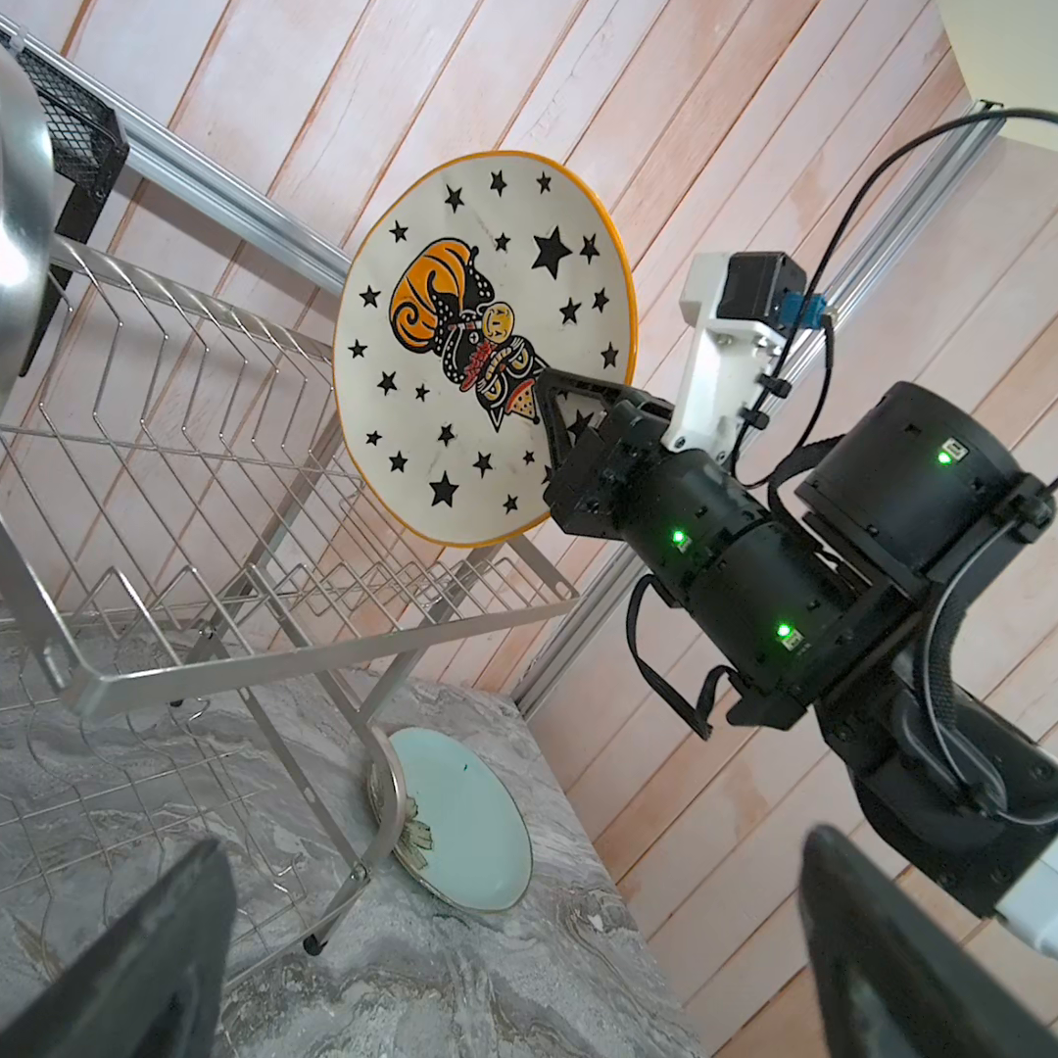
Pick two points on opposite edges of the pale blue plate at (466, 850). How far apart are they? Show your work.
Physical span: about 16.5 cm
Edges: (459, 741), (466, 909)
Span in pixels = sqrt((466 - 459)^2 + (909 - 741)^2) = 168 px
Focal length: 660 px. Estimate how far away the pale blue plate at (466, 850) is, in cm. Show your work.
Distance from the camera = focal length * physical span / span in pixels = 660 * 16.5 / 168 = 64.8 cm
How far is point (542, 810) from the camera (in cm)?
77.5
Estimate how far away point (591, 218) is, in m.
0.351
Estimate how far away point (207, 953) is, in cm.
8.5
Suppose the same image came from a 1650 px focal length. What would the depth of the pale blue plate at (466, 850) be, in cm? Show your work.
Distance from the camera = focal length * physical span / span in pixels = 1650 * 16.5 / 168 = 162.1 cm
